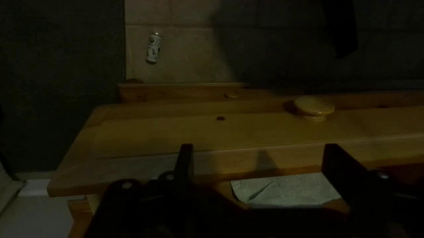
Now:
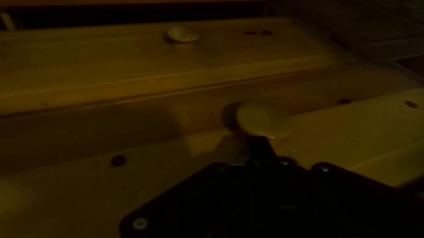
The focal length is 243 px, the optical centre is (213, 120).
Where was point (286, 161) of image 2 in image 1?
on the gripper
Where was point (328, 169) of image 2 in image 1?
on the gripper
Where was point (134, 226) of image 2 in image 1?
on the gripper
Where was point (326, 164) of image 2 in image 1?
on the gripper
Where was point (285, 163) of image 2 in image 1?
on the gripper
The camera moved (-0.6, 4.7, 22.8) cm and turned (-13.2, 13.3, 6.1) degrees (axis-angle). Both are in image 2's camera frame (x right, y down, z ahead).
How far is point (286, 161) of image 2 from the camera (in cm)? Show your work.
Match in image 1: it moves with the camera, so can't triangulate
Depth by eye ≈ 12.8 cm
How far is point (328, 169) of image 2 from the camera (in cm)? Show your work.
Match in image 1: it moves with the camera, so can't triangulate
Depth by eye ≈ 11.8 cm
